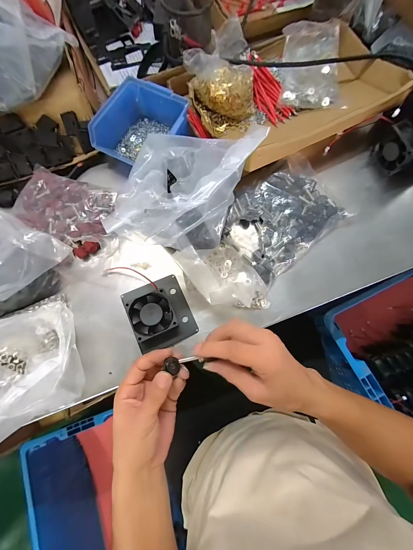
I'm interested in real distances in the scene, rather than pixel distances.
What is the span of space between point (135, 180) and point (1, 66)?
0.279m

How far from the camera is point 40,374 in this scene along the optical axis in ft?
0.812

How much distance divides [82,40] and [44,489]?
49.08 inches

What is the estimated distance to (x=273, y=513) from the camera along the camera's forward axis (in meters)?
0.282

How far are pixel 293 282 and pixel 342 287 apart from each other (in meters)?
0.075

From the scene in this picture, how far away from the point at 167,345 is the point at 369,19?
73.4cm

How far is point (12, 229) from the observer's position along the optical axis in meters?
0.274

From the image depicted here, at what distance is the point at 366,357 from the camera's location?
630mm

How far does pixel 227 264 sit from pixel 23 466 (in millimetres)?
947

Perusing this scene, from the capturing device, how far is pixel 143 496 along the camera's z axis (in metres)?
0.245

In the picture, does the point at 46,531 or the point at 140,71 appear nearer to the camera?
the point at 140,71

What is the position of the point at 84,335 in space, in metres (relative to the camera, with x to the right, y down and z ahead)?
(-0.189, 0.093, 0.343)

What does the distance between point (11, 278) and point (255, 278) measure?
33.0 cm

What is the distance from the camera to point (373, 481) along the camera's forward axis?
0.360m

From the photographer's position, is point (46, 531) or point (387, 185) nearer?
point (387, 185)

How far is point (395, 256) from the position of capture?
0.357 meters

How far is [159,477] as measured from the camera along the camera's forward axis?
0.837 feet

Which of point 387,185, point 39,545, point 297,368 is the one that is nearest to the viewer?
point 297,368

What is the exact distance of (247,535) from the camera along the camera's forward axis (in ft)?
0.859

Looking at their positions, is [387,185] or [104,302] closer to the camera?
[104,302]

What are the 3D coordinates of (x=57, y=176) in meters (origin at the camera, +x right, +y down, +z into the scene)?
(-0.248, -0.163, 0.368)

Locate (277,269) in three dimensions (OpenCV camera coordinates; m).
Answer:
(0.111, -0.008, 0.344)

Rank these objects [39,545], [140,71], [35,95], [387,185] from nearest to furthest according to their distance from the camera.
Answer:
[35,95]
[387,185]
[140,71]
[39,545]
